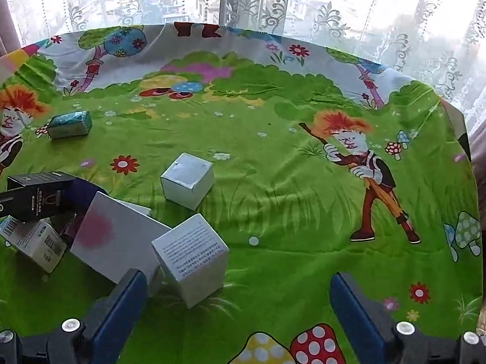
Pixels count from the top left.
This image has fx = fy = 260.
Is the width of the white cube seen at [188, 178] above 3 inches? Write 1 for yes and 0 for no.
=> 0
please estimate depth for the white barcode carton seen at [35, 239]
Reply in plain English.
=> 7.7 inches from the camera.
